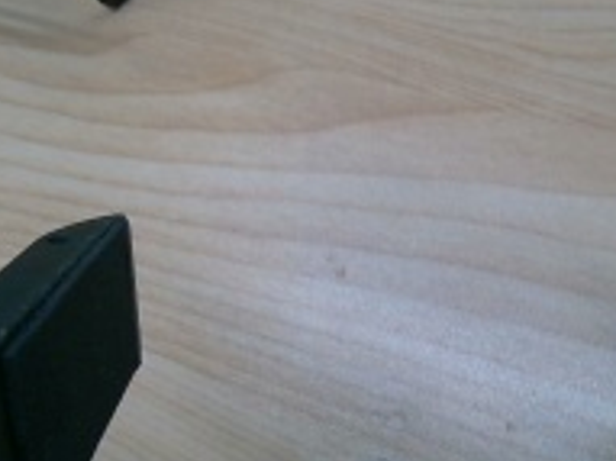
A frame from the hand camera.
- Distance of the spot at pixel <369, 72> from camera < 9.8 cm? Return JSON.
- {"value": false}
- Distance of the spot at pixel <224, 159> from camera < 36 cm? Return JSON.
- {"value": true}
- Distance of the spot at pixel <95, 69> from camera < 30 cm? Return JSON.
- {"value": true}
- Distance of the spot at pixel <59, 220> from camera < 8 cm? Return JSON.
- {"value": false}
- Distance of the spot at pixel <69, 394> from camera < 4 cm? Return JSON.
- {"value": false}
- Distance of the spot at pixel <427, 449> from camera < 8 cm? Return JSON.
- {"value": false}
